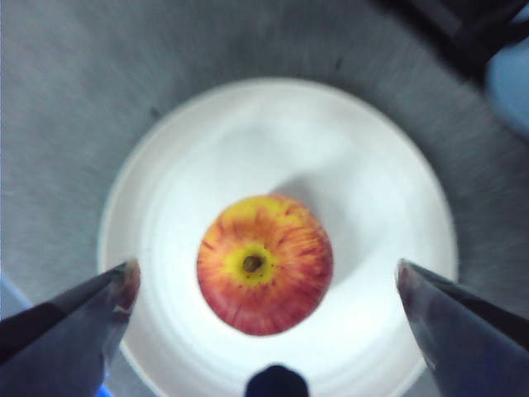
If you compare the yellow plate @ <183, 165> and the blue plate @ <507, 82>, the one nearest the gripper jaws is the yellow plate.
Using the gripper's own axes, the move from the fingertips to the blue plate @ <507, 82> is 13.1 cm right, 5.7 cm up and 10.0 cm forward.
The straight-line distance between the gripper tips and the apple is 3.4 cm.
